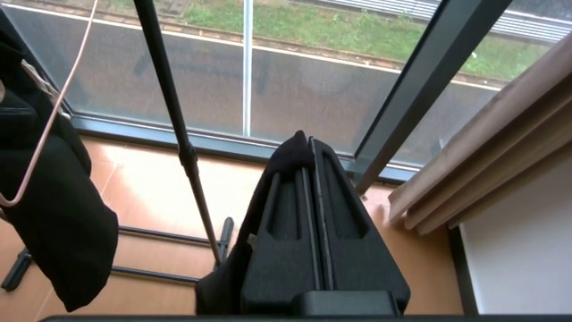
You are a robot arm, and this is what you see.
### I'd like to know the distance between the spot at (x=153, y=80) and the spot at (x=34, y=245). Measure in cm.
Roughly 94 centimetres.

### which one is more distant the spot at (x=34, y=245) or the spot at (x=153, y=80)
The spot at (x=153, y=80).

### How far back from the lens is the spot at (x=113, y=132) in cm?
About 147 centimetres.

